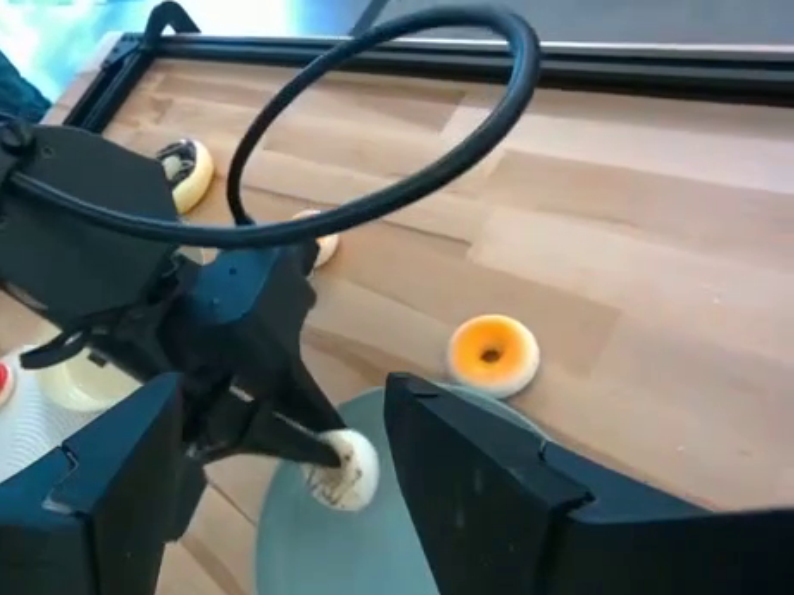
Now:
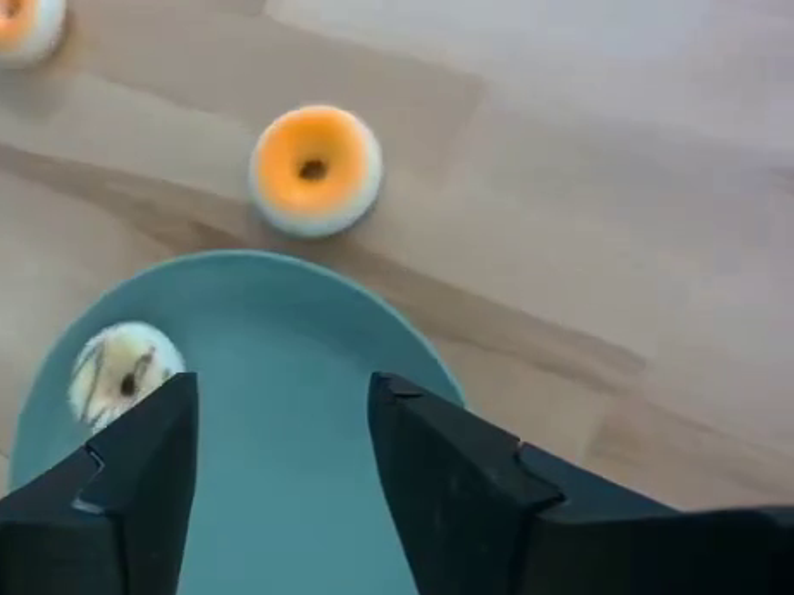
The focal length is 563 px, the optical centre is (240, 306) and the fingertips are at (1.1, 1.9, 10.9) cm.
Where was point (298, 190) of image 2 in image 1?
[478, 367]
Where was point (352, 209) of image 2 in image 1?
[515, 383]
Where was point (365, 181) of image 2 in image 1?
[526, 366]
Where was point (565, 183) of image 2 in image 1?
[683, 388]
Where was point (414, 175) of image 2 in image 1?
[565, 368]
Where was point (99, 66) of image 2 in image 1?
[352, 275]
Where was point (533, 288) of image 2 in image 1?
[655, 458]
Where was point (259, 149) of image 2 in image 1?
[454, 338]
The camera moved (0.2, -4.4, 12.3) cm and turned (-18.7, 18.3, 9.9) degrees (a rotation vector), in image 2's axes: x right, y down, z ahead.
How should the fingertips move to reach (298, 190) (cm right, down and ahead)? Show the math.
Match in image 1: (478, 367)
Lens distortion: small
With the camera's turn undone = (478, 367) rotated by (18.7, -18.3, -9.9) degrees = (279, 158)
Disparity in y = 158 - 190 = -32 px
Pixels from centre = 158 - 306 = -148 px
Depth = (focal length * move down - pixels from centre * move ahead) / disparity = (563 * (-4.4) - (-148) * 12.3) / (-32) = (-2477.2 - (-1820.4)) / (-32) = -656.8 / (-32) = 20.5 cm
Right of the camera = (x - centre x) * depth / focal length = (298 - 240) * 20.5 / 563 = 2.1 cm
Down from the camera = (y - centre y) * depth / focal length = (190 - 306) * 20.5 / 563 = -4.2 cm
Offset = (right, down, depth) - fingertips = (2.1, -4.2, 20.5) - (1.1, 1.9, 10.9) = (1.0, -6.1, 9.6) cm
Between the fingers? no
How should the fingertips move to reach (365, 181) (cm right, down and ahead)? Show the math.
Match in image 1: (526, 366)
Lens distortion: small
With the camera's turn undone = (526, 366) rotated by (18.7, -18.3, -9.9) degrees = (320, 150)
Disparity in x = 320 - 365 = -45 px
Pixels from centre = 320 - 240 = 80 px
Depth = (focal length * move right - pixels from centre * move ahead) / disparity = (563 * 0.2 - 80 * 12.3) / (-45) = (112.6 - 984) / (-45) = -871.4 / (-45) = 19.4 cm
Right of the camera = (x - centre x) * depth / focal length = (365 - 240) * 19.4 / 563 = 4.3 cm
Down from the camera = (y - centre y) * depth / focal length = (181 - 306) * 19.4 / 563 = -4.3 cm
Offset = (right, down, depth) - fingertips = (4.3, -4.3, 19.4) - (1.1, 1.9, 10.9) = (3.2, -6.2, 8.5) cm
Between the fingers? no
